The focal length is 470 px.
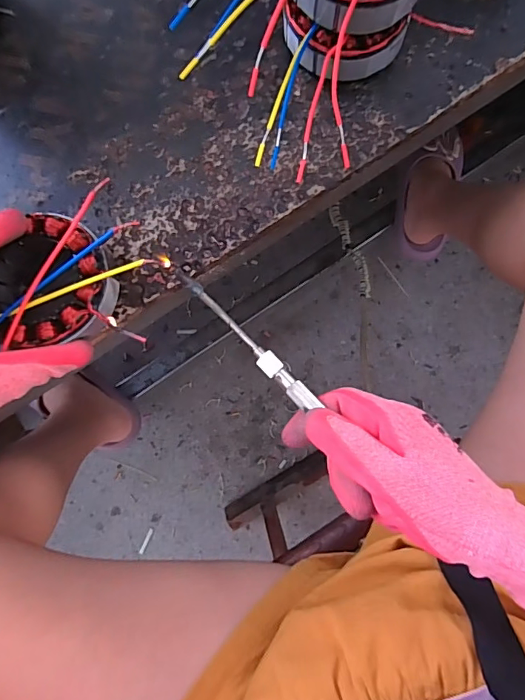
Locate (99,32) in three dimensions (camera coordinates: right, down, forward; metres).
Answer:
(-0.125, -0.245, 0.342)

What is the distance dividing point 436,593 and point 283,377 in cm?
19.0

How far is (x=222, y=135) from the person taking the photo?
33.1 cm

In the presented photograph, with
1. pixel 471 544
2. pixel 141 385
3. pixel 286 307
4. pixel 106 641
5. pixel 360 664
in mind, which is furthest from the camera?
pixel 286 307

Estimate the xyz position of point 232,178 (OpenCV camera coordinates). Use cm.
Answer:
(-2.1, -12.5, 32.9)

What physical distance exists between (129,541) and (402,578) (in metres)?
0.658

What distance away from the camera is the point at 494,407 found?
1.279ft

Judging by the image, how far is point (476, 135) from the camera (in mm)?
837

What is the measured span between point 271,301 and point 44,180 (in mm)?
428

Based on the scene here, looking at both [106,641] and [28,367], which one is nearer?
[28,367]

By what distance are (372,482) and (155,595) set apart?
22.6 cm

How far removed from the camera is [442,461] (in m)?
0.237

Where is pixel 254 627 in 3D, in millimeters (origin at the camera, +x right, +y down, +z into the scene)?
(-5, 209, 379)

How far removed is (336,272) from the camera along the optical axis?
34.11 inches

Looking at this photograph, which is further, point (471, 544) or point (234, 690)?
point (234, 690)

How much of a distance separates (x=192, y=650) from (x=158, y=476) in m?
0.530

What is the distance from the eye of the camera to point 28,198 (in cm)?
33.5

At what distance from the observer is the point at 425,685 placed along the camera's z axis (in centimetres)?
29.7

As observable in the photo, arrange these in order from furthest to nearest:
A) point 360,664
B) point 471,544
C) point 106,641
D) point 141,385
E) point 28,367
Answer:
point 141,385
point 106,641
point 360,664
point 28,367
point 471,544

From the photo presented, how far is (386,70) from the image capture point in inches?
12.90

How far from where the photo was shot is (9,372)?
27.1cm

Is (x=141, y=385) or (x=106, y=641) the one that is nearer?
(x=106, y=641)

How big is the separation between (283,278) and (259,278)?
0.172 meters
